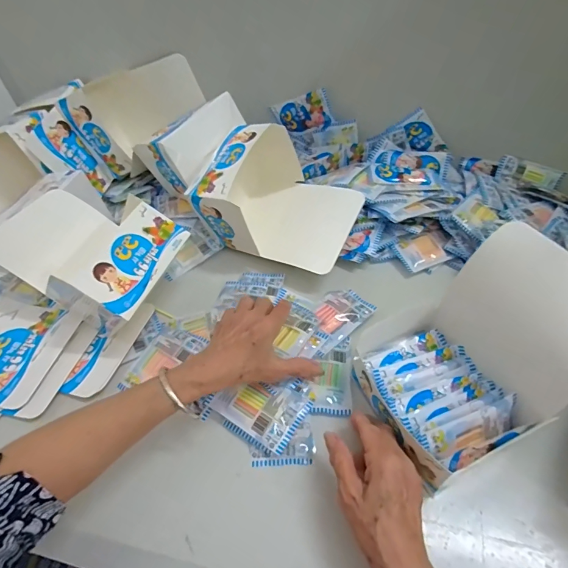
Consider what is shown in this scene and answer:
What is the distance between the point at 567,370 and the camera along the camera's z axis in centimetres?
31.9

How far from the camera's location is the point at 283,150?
552mm

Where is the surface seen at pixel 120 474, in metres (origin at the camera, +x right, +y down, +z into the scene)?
(-0.161, 0.188, 0.375)

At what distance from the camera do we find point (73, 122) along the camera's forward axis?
0.63 metres

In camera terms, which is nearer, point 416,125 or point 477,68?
point 416,125

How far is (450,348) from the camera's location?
414 millimetres

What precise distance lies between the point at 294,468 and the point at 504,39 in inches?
30.11

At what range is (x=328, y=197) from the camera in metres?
0.56

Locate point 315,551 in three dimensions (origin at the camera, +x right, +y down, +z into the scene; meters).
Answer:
(0.028, 0.239, 0.340)

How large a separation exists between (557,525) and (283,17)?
2.516 feet

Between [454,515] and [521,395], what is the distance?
12.8 centimetres

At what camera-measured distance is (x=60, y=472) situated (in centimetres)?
29.7

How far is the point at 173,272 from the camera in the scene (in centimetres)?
56.8

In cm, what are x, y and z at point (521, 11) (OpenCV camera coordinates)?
(39.6, -45.3, 63.4)

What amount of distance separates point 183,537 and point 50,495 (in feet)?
0.42

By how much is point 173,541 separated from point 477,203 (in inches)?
22.13

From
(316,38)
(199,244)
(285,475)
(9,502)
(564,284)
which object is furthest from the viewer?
(316,38)

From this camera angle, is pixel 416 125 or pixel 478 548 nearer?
pixel 478 548

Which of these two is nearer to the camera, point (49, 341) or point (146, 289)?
point (146, 289)

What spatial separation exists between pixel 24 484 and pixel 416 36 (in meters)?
0.84

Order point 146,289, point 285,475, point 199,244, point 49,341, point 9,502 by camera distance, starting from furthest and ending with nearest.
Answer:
point 199,244, point 49,341, point 146,289, point 285,475, point 9,502

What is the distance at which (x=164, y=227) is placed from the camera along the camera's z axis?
1.553 ft

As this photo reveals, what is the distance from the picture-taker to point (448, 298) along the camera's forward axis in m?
0.41
